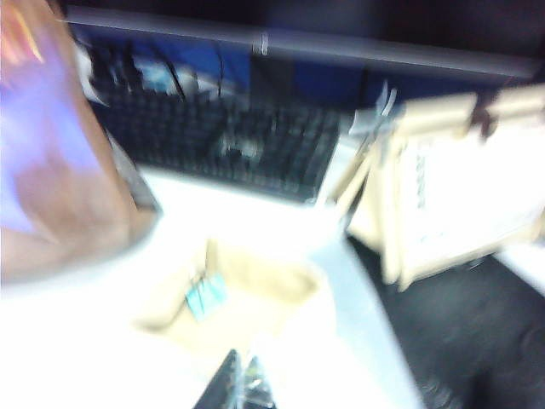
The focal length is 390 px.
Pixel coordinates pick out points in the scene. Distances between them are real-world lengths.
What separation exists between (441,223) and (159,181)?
315 mm

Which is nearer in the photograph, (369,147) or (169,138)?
(369,147)

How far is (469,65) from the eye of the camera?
422 mm

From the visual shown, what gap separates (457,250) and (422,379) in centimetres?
12.9

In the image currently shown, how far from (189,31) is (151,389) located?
383mm

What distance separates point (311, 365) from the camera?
298mm

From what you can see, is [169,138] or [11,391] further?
[169,138]

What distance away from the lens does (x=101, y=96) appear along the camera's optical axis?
0.556 metres

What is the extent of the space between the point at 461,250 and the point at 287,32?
29.6 cm

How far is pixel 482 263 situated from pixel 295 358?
0.725 feet

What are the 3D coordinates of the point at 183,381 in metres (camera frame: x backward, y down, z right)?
(-0.287, 0.131, -0.069)

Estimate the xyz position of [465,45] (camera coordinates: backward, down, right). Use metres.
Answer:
(-0.411, -0.167, 0.199)

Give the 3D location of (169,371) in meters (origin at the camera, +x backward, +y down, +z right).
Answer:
(-0.292, 0.126, -0.081)

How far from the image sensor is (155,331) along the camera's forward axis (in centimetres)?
31.0

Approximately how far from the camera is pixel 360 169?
355 mm

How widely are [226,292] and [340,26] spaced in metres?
0.307

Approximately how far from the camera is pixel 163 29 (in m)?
0.465

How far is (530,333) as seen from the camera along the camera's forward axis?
329 mm

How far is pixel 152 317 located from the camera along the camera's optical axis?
0.306m

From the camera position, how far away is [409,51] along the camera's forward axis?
1.400 ft

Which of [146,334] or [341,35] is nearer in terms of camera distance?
[146,334]
